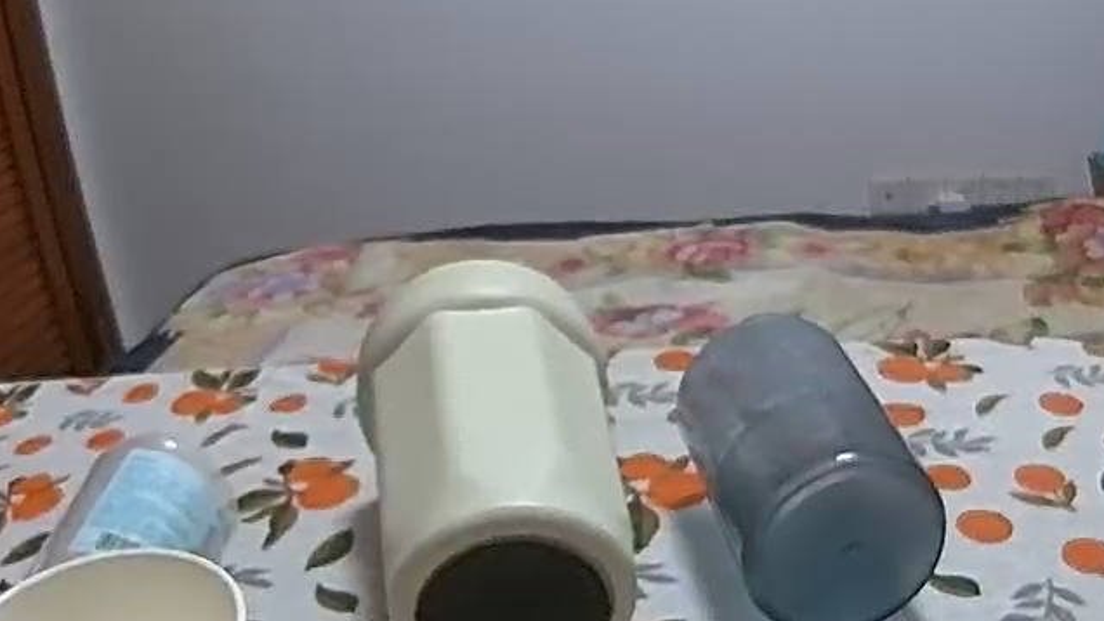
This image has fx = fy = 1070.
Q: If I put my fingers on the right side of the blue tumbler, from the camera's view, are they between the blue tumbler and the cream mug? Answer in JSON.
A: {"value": "no"}
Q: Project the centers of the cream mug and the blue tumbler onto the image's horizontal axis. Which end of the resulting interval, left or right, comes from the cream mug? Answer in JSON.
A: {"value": "left"}
